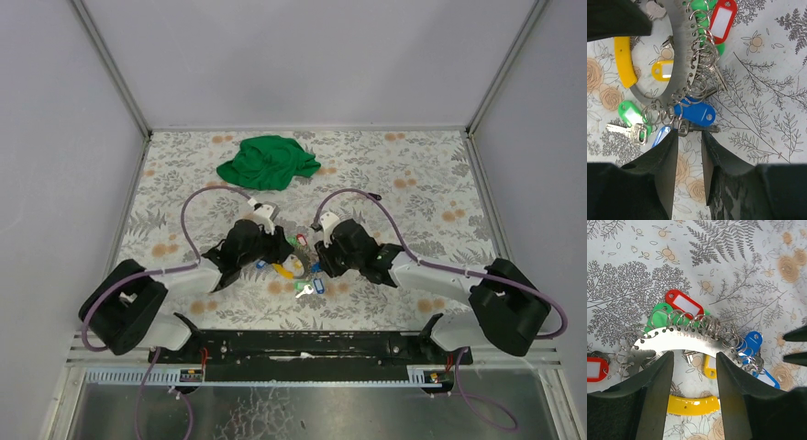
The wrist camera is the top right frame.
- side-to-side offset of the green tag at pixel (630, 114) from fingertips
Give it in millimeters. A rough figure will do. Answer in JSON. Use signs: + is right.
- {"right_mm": -67}
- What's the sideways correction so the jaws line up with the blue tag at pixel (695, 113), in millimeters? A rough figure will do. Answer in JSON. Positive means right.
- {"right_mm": 6}
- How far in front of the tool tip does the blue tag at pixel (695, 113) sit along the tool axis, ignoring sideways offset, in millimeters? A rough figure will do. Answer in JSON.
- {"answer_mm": 35}
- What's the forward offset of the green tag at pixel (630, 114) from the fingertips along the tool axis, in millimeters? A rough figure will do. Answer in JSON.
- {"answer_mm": 46}
